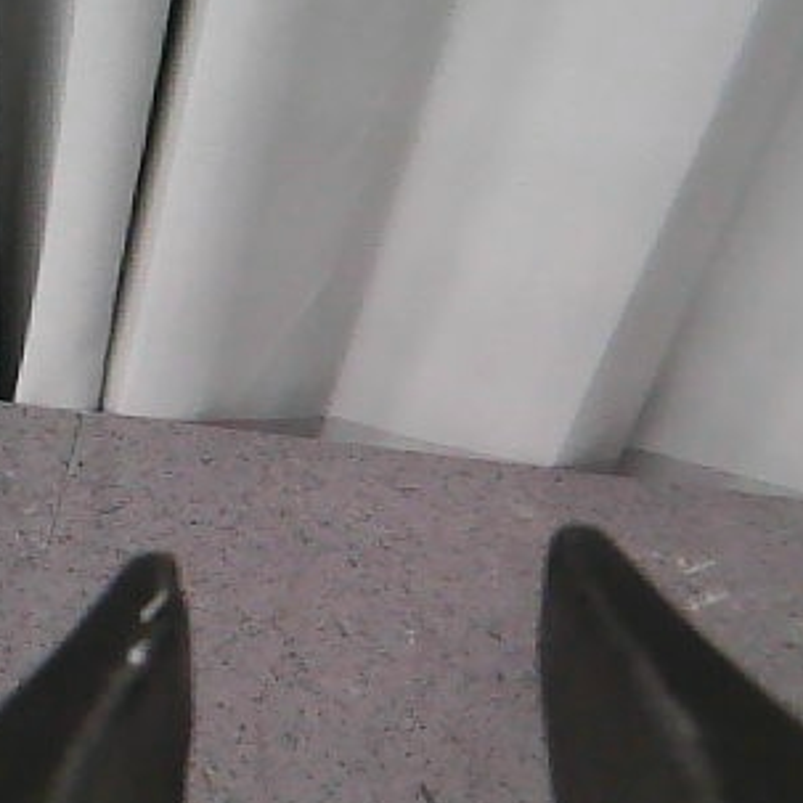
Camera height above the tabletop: 46 cm
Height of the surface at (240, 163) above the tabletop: 16 cm
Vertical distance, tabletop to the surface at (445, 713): 0 cm
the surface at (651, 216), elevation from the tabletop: 16 cm
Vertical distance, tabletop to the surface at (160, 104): 18 cm
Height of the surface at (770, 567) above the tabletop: 0 cm
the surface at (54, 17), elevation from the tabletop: 21 cm
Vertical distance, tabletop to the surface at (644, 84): 22 cm
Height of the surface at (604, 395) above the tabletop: 5 cm
